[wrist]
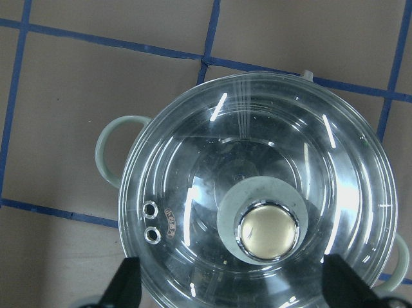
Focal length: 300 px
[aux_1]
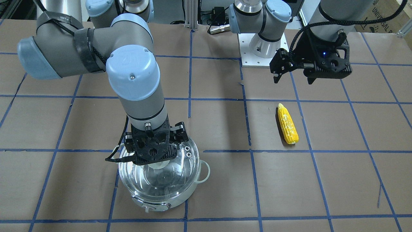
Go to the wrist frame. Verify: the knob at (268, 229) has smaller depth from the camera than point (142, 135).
yes
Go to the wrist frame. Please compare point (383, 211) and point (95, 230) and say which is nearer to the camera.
point (383, 211)
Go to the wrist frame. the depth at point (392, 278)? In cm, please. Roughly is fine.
28 cm
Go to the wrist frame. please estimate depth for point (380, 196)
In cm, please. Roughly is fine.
26 cm
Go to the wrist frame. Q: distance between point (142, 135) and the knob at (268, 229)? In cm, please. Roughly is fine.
13 cm
